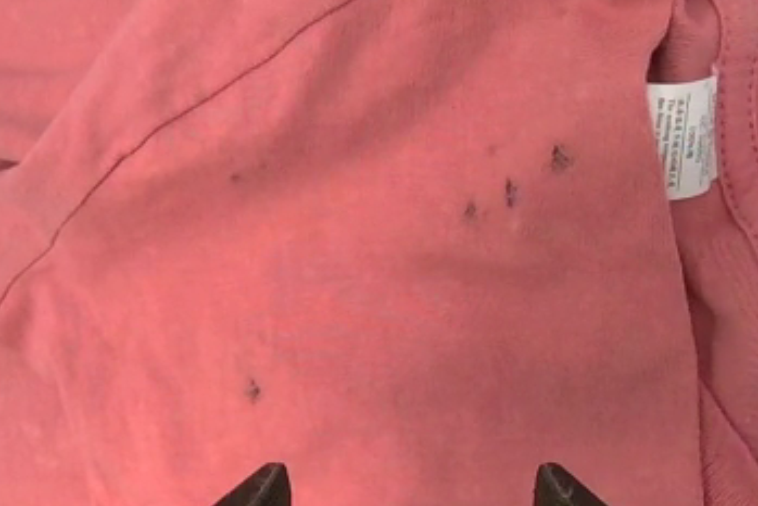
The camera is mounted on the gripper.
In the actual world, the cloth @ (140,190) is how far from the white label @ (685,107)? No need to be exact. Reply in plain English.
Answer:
Going straight from the cloth @ (140,190) to the white label @ (685,107) covers 13 cm.
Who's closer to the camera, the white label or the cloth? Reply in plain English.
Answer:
Of the white label and the cloth, the lower depth value goes to the white label.
